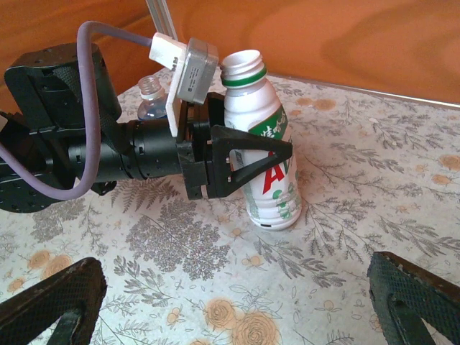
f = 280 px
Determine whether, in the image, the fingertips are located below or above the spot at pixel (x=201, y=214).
below

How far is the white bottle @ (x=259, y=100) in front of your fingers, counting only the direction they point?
about 16.6 centimetres

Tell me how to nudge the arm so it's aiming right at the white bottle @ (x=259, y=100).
right: 2.1 centimetres / up: 2.1 centimetres

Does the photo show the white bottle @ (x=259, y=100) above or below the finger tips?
above

